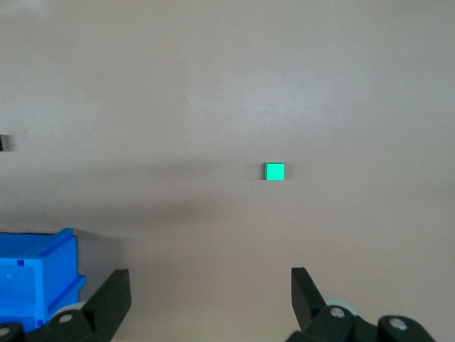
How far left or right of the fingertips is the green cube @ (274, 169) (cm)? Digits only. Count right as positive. +10.9
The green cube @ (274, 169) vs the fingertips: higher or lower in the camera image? higher
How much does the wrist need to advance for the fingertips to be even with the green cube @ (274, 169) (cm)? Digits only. 41.9
